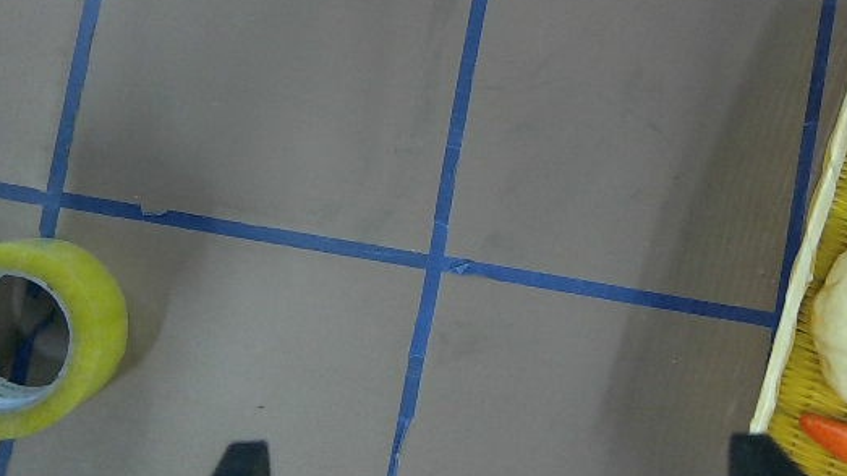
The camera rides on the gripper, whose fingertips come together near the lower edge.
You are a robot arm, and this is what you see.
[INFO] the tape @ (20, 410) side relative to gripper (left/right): left
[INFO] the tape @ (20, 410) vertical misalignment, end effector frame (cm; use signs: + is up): -10
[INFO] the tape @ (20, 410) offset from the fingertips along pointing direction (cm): 25
